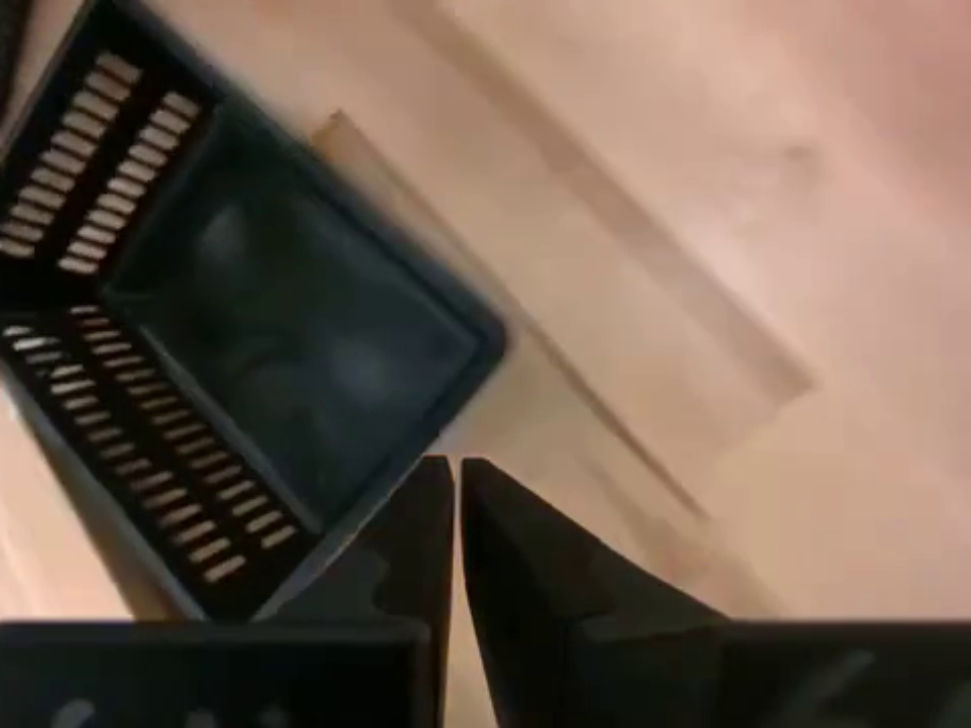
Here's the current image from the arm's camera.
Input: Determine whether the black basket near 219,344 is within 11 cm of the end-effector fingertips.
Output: No.
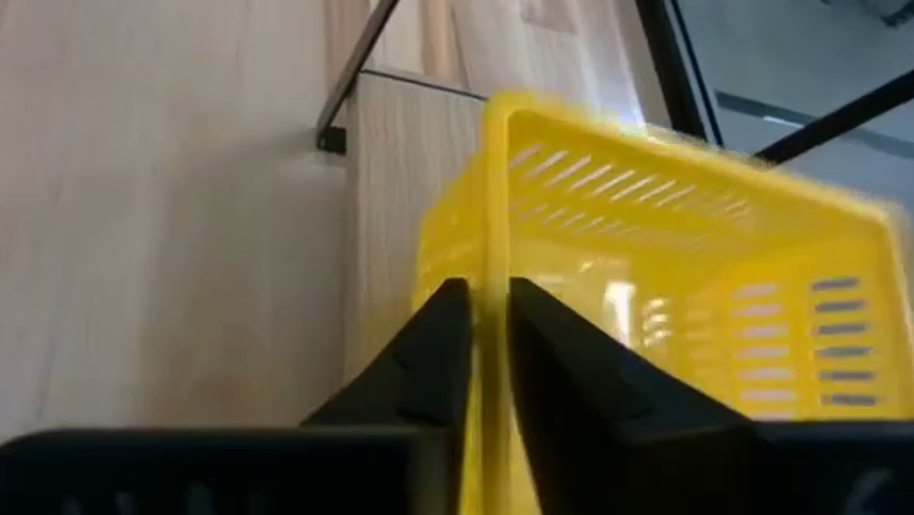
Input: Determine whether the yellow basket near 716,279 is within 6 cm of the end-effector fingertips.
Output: No.
